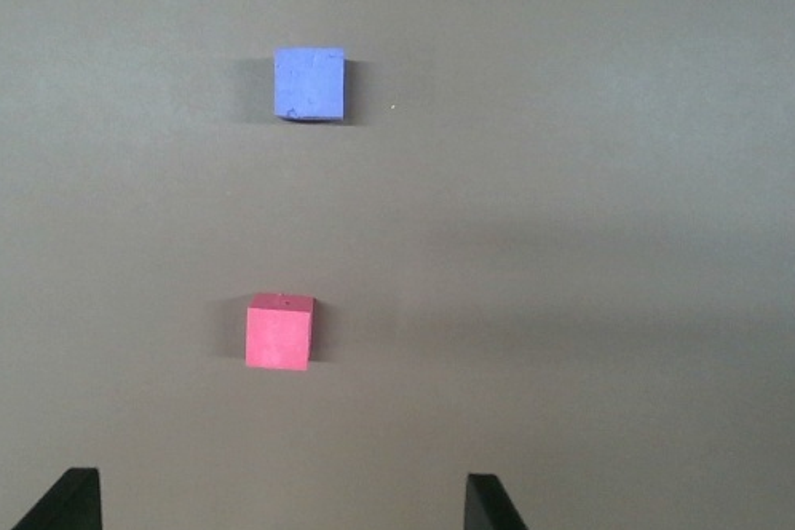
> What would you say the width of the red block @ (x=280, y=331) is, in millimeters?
about 62 millimeters
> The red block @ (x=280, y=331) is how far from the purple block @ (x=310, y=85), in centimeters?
about 22.7 centimeters
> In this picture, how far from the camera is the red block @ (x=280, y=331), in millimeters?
about 590 millimeters
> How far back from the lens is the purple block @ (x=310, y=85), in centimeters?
about 54.6 centimeters
